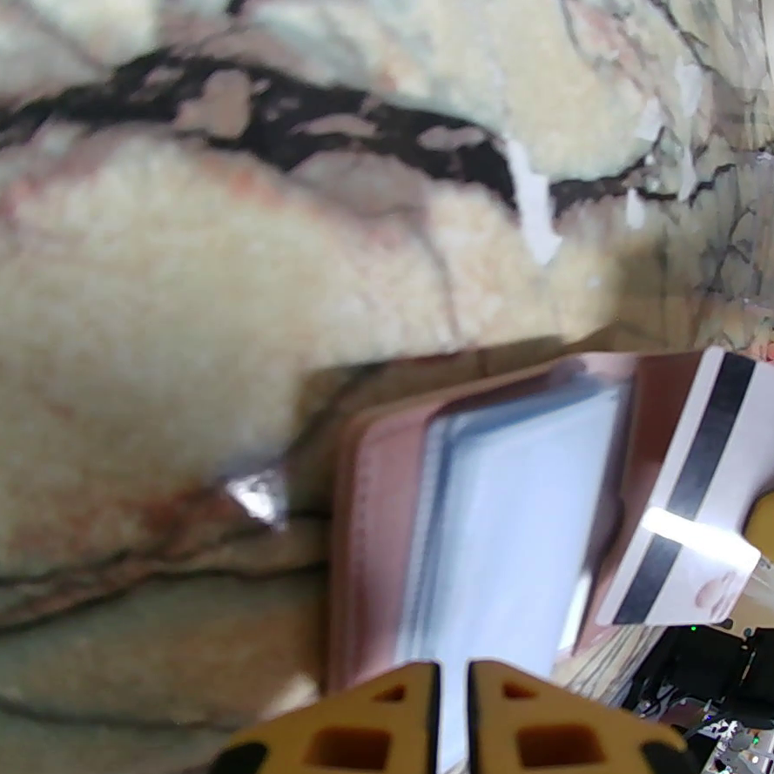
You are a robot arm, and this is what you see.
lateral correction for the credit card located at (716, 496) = right
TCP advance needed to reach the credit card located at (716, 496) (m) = 0.06
